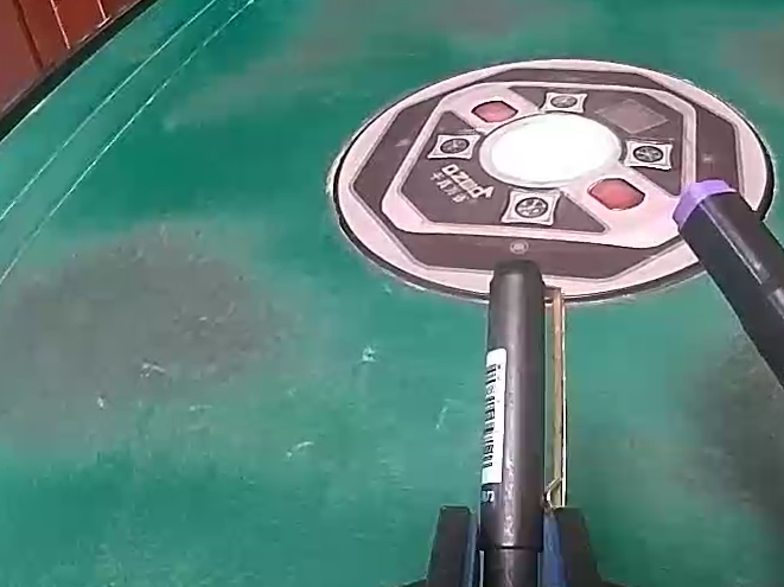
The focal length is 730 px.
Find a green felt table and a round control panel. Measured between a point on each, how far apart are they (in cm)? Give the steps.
Green felt table: at (159, 374), depth ≈ 24.4 cm
Round control panel: at (556, 184), depth ≈ 30.0 cm
Offset in the image plane ≈ 16.6 cm
Depth offset = 30.0 - 24.4 = 5.6 cm
Straight-line distance = √(offset in the image plane² + depth offset²) = √(16.6² + 5.6²) = 17.5 cm
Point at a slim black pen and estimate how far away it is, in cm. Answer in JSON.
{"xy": [515, 397], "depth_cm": 13.0}
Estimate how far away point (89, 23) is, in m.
1.270
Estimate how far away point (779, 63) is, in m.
0.374
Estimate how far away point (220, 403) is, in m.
0.232
